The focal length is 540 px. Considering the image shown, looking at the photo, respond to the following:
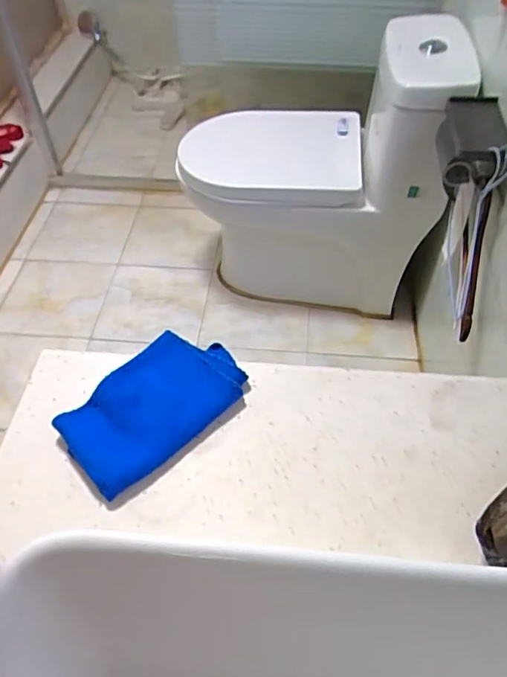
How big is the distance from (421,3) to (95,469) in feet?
5.465

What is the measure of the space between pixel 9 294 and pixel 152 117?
1058 millimetres

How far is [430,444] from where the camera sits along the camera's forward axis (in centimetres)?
43.6

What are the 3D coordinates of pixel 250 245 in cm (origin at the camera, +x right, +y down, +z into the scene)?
(-0.9, -24.1, 140.6)

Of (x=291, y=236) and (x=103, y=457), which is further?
(x=291, y=236)

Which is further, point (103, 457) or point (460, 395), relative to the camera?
point (460, 395)

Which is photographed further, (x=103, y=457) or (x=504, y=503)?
(x=103, y=457)

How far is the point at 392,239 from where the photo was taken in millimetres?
1328

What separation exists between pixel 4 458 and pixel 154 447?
0.120 m

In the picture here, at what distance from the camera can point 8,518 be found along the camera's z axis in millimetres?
402

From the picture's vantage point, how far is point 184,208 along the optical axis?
178.9cm

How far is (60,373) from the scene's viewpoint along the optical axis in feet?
1.599

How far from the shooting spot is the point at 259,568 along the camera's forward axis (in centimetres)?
26.4

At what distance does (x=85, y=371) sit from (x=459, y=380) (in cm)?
32.8

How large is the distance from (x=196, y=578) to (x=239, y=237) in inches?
46.54

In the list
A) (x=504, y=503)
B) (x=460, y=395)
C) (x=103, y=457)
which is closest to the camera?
(x=504, y=503)

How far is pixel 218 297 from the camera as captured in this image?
1557mm

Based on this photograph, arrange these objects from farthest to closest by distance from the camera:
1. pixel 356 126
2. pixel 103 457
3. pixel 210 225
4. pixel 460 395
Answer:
pixel 210 225, pixel 356 126, pixel 460 395, pixel 103 457

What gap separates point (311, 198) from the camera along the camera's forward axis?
123.0 centimetres

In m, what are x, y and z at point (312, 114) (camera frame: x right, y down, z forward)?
(0.156, -0.591, 1.438)

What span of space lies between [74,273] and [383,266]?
3.047 ft

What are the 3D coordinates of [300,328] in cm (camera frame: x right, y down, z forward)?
(13.3, -2.8, 152.8)

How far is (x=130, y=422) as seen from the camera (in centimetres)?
44.1
